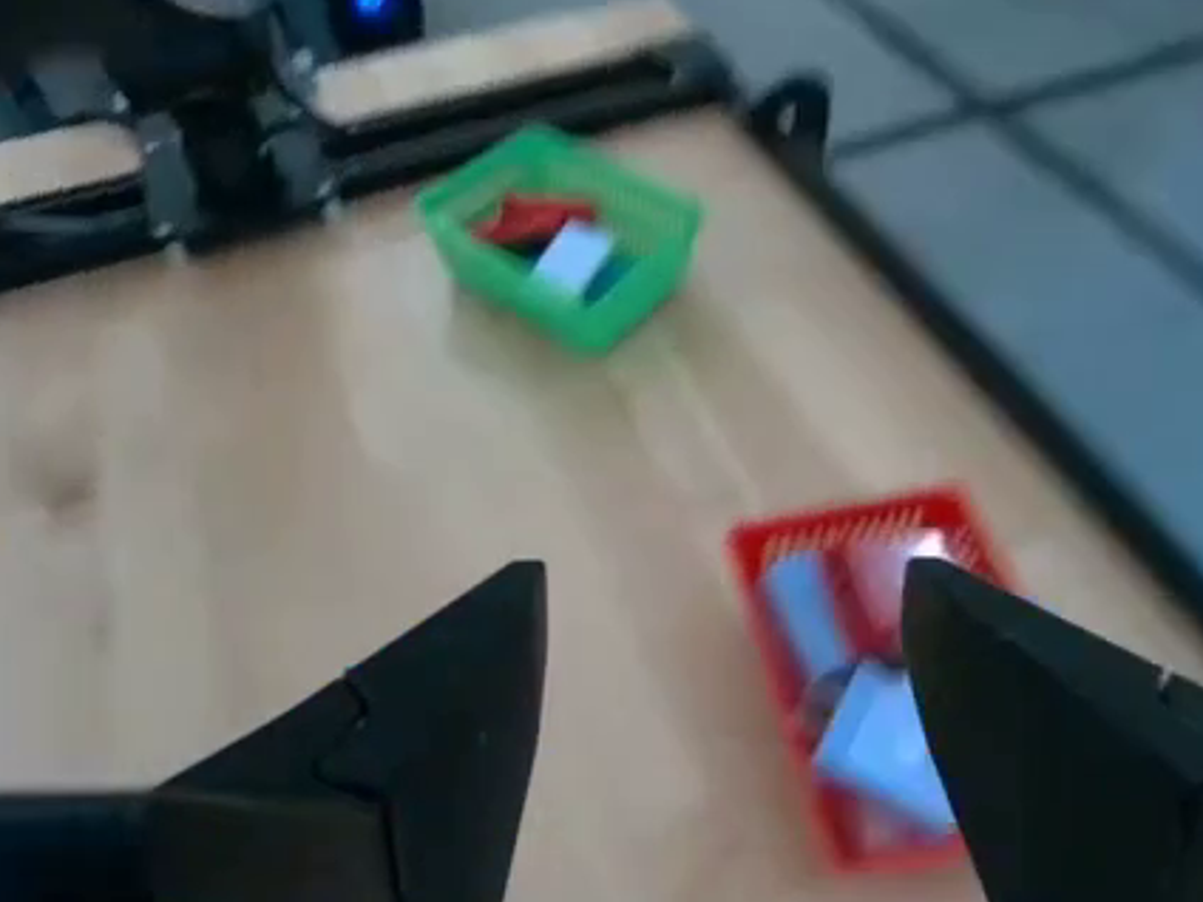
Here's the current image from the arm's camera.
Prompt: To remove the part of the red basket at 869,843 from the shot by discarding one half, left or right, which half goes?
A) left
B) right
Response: B

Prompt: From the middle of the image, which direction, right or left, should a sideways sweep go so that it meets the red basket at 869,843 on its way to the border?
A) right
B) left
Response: A

